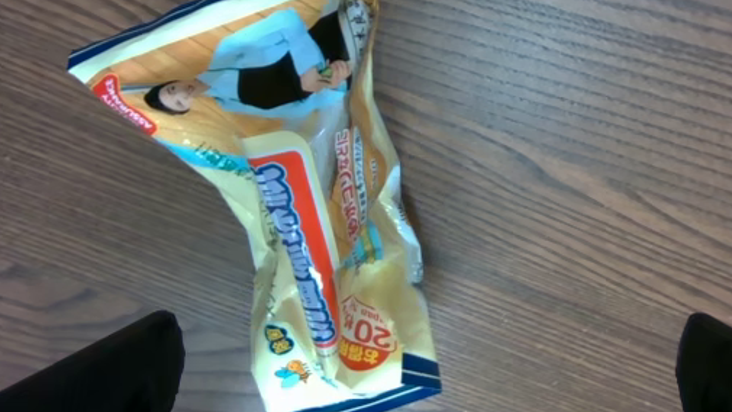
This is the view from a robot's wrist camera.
Is the snack packet at (299,189) to the gripper's left or to its right?
A: left
B: right

A

what is distance of the snack packet at (299,189) to the camera
A: 52.2 centimeters
B: 17.1 centimeters
C: 29.9 centimeters

B

